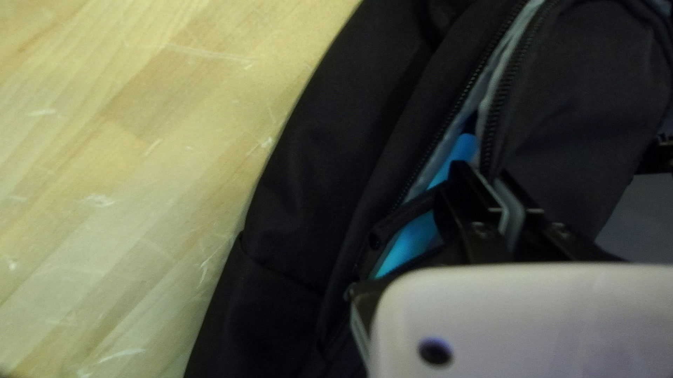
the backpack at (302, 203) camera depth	0.21 metres
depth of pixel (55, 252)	0.17 metres
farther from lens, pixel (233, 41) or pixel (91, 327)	pixel (91, 327)
